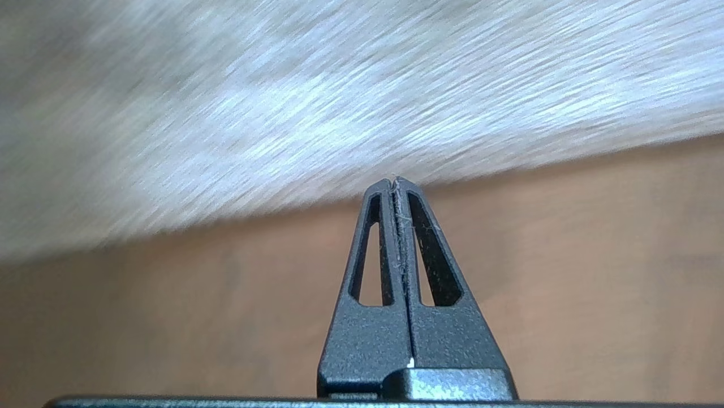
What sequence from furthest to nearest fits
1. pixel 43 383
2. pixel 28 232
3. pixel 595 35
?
pixel 43 383
pixel 28 232
pixel 595 35

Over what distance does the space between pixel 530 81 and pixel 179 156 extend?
29.5 cm

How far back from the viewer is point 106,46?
0.948 ft

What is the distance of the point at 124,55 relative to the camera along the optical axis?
29.0cm

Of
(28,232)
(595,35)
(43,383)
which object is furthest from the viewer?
(43,383)

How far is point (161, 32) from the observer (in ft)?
0.934

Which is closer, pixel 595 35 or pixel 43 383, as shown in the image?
pixel 595 35

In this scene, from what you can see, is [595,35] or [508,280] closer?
[595,35]

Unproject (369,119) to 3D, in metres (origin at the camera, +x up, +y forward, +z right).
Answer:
(0.071, 0.297, 0.005)

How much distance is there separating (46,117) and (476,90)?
35.8cm

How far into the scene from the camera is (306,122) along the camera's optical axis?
300 mm

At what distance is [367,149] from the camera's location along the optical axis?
304mm

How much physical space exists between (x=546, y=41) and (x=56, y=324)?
527 millimetres

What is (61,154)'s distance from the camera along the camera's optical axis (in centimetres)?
31.4

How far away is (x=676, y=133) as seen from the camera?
293 mm

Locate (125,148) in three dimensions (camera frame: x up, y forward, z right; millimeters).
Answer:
(51, 311, -203)

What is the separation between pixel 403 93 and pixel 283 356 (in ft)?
0.921

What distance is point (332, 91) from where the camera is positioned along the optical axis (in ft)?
0.958

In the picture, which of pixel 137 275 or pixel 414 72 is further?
pixel 137 275

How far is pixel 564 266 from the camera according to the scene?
330mm

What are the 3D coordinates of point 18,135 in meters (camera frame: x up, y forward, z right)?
(0.062, 0.311, -0.295)

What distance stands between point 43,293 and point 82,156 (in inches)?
6.26

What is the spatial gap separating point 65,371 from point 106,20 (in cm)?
35.8
